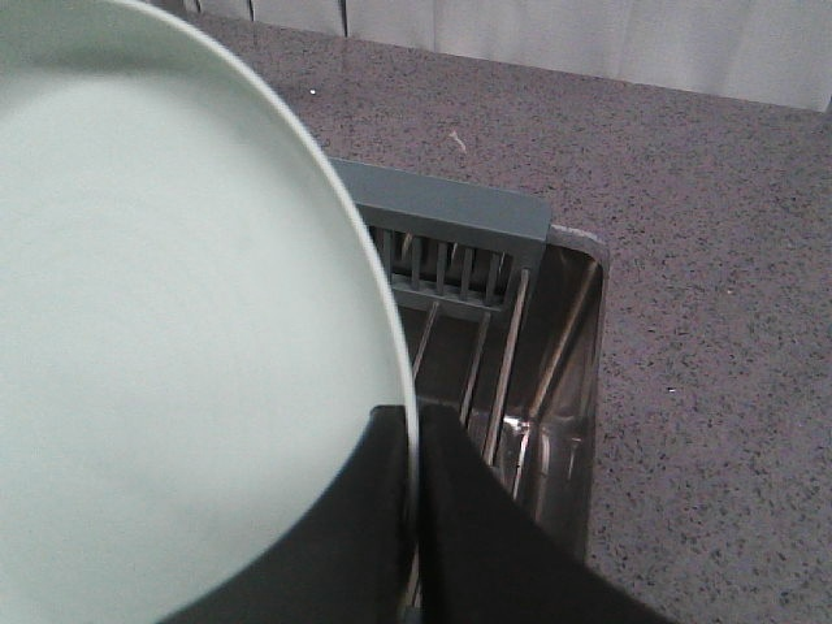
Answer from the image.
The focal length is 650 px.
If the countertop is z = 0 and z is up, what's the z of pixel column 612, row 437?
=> 0.0 inches.
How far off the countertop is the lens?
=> 10.0 inches.
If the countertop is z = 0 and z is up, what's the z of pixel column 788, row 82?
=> 0.7 inches.
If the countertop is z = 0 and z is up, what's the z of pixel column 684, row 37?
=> 1.5 inches.
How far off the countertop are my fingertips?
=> 5.7 inches.
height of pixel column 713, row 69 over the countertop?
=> 0.7 inches.
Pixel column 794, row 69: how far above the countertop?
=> 1.1 inches.
